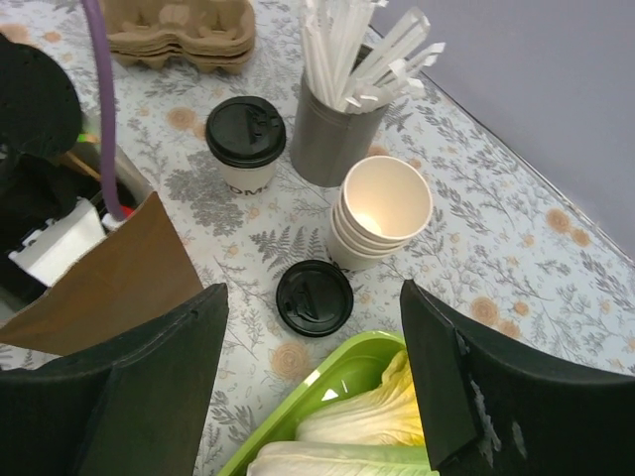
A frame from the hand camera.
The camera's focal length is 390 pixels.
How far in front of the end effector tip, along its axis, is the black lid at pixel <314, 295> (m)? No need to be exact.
0.17
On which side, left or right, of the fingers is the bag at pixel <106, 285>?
left
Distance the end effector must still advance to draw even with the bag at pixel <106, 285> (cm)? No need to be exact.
4
